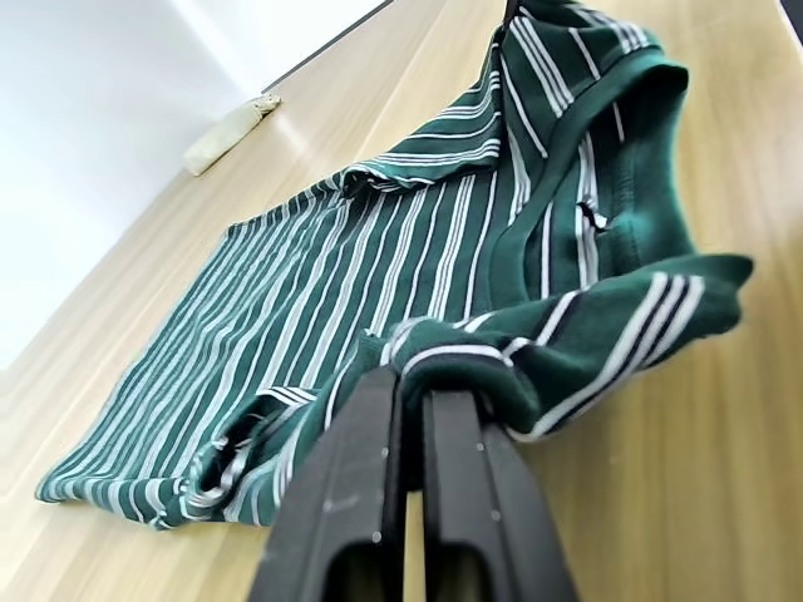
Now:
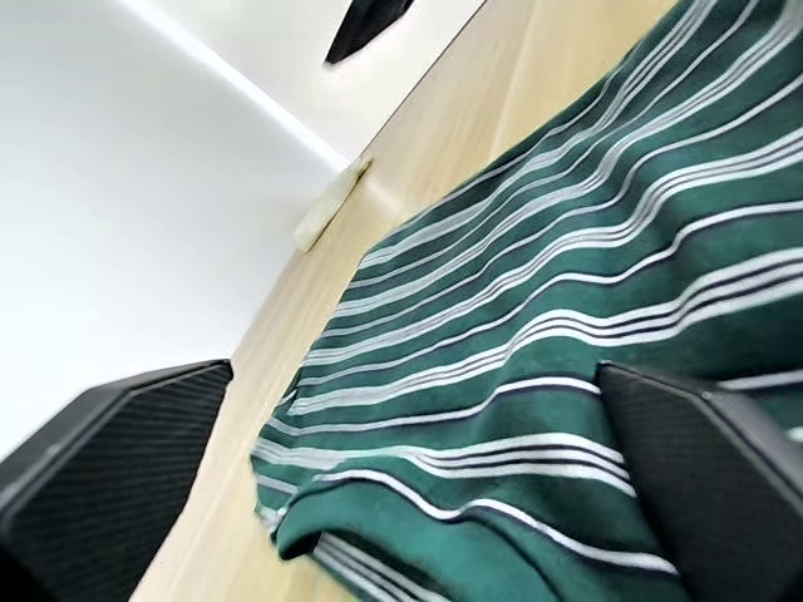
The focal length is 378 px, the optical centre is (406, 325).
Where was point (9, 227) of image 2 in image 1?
out of view
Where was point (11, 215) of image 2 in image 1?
out of view
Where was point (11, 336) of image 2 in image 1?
out of view
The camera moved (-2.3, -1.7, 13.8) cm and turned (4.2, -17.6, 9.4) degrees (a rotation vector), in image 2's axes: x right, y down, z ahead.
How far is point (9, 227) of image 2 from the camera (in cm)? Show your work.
Match in image 1: out of view, so can't triangulate
Depth ~ 52.1 cm
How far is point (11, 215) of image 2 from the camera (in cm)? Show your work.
Match in image 1: out of view, so can't triangulate
Depth ~ 52.5 cm
